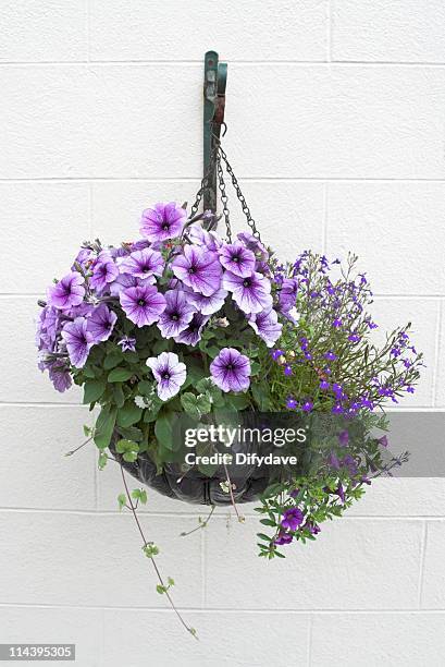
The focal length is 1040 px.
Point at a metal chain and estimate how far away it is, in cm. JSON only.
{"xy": [223, 197], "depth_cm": 209.3}
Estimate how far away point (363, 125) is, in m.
2.069
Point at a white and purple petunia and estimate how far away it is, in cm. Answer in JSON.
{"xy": [198, 269], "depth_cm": 167.2}
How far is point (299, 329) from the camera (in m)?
1.787
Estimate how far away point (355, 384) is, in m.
1.790
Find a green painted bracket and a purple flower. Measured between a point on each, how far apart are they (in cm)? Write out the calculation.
Green painted bracket: pixel (212, 119), depth ~ 198.4 cm
Purple flower: pixel (168, 374), depth ~ 165.6 cm
Offset in the image plane ~ 48.0 cm
Depth offset = 198.4 - 165.6 = 32.8 cm
Straight-line distance = sqrt(offset in the image plane**2 + depth offset**2) = sqrt(48.0**2 + 32.8**2) = 58.1 cm
